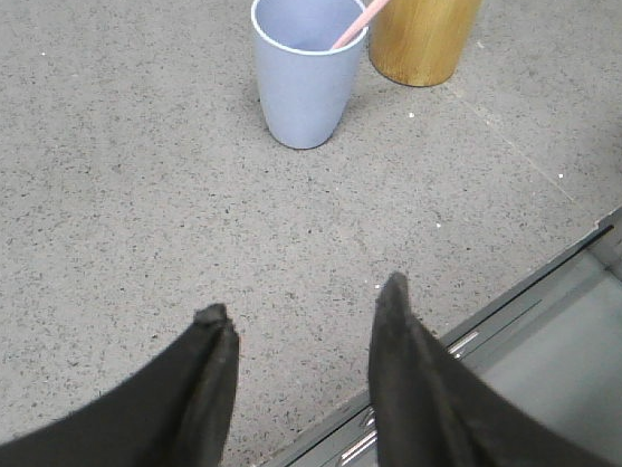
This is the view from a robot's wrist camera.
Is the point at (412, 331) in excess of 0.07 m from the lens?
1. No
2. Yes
2.
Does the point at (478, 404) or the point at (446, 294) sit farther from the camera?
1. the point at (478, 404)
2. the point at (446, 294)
2.
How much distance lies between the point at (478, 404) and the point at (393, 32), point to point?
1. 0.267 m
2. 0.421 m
2.
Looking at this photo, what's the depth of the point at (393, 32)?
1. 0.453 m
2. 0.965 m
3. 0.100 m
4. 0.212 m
1.
